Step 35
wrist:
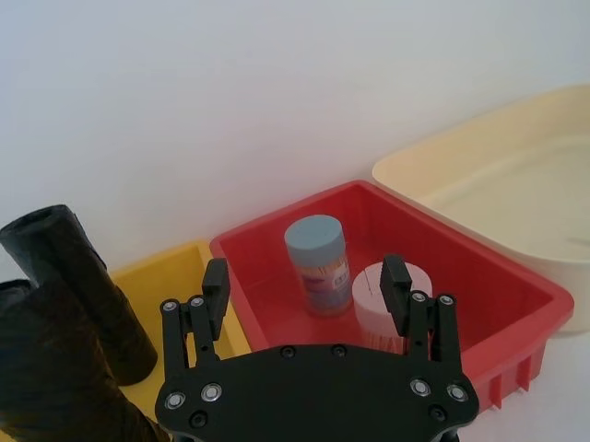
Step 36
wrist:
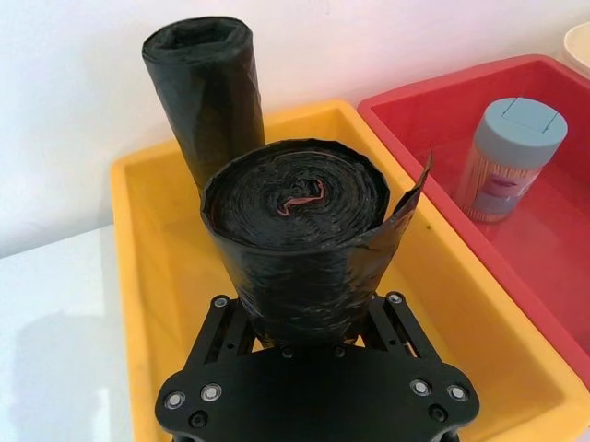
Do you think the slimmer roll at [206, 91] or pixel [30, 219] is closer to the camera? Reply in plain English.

For the slimmer roll at [206, 91] versus pixel [30, 219], closer to the camera is the slimmer roll at [206, 91].

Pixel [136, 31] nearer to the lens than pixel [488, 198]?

yes

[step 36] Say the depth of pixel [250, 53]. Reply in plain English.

The distance from the camera to pixel [250, 53] is 0.156 meters.

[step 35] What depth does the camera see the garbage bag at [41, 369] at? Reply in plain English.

The distance between the lens and the garbage bag at [41, 369] is 0.167 meters.

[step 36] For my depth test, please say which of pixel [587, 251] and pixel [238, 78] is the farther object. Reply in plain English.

Ranking pixel [587, 251] and pixel [238, 78] by depth, the farther comes out as pixel [587, 251].

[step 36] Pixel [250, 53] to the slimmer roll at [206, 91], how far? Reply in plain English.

The real-world distance between pixel [250, 53] and the slimmer roll at [206, 91] is approximately 0.025 meters.

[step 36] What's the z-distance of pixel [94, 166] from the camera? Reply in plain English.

Pixel [94, 166] appears at a camera distance of 0.270 meters.

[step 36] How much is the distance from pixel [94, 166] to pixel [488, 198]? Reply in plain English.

The segment joining pixel [94, 166] and pixel [488, 198] has a length of 0.292 meters.

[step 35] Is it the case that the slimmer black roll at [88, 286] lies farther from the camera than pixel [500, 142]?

no

